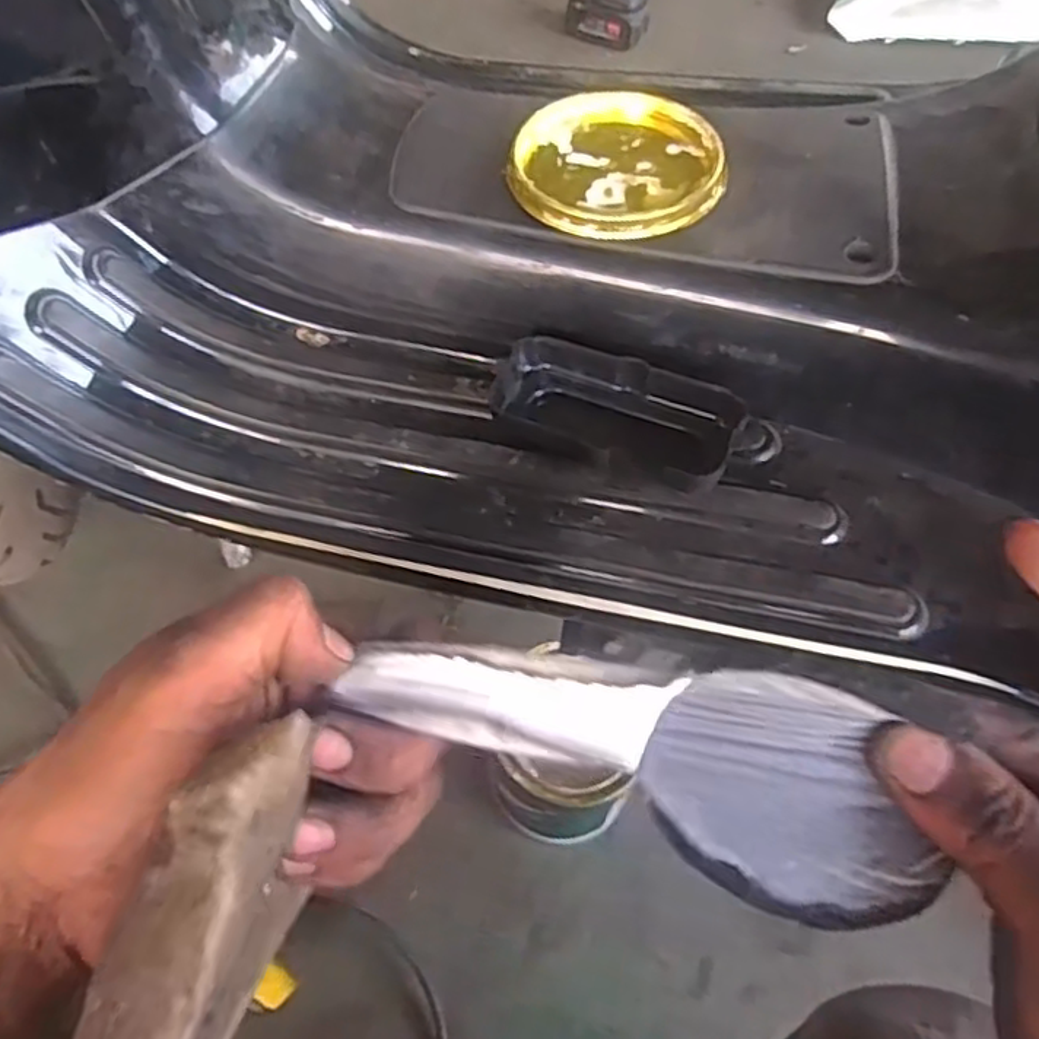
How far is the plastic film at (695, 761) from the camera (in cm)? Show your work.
Edge pixels: (369, 644), (929, 902)
Real size ≈ 15.4 cm
Size in pixels = √((929 - 369)² + (902 - 644)²) = 617 px
Focal length ≈ 850 px
Depth = focal length · real size / size in pixels = 850 · 15.4 / 617 = 21.2 cm
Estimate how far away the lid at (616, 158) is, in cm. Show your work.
Edge pixels: (506, 169), (728, 169)
Real size ≈ 10.6 cm
Size in pixels = 728 - 506 = 222 px
Depth = focal length · real size / size in pixels = 850 · 10.6 / 222 = 40.6 cm
